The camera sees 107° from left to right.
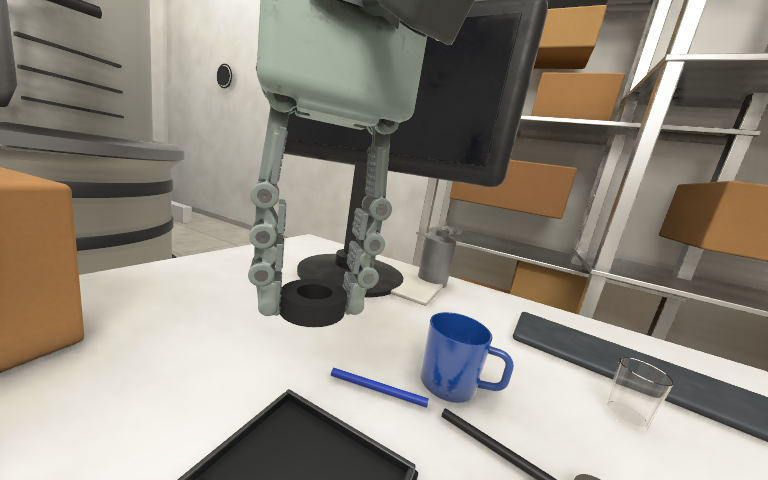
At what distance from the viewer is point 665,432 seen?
0.41 metres

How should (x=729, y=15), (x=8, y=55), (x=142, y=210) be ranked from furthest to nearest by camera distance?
(x=142, y=210) → (x=8, y=55) → (x=729, y=15)

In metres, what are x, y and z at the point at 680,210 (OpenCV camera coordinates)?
(1.137, -0.113, 1.099)

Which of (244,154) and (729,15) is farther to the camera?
(244,154)

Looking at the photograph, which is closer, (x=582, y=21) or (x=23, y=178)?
(x=23, y=178)

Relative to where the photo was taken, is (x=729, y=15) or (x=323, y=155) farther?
(x=729, y=15)

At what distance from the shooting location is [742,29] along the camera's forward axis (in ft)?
3.46

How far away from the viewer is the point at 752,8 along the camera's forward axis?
1039 millimetres

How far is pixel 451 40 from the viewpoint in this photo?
10.6 centimetres

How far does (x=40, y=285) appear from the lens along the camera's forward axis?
34.5 cm

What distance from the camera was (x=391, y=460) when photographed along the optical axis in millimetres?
295

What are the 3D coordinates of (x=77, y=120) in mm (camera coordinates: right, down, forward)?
(-1566, -611, 1465)

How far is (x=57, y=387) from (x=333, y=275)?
0.48 m

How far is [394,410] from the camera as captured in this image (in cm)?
37.3

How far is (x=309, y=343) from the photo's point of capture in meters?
0.48

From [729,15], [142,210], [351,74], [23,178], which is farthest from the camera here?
[142,210]

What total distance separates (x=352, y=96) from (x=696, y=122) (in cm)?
165.1

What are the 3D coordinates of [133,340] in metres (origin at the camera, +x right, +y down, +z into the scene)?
(-0.367, 0.147, 0.421)

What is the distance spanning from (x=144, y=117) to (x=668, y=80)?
2.56m

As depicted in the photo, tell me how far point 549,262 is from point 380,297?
3.170ft

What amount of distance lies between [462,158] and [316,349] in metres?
0.47

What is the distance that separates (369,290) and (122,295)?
0.48m

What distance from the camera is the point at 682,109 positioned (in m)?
1.15
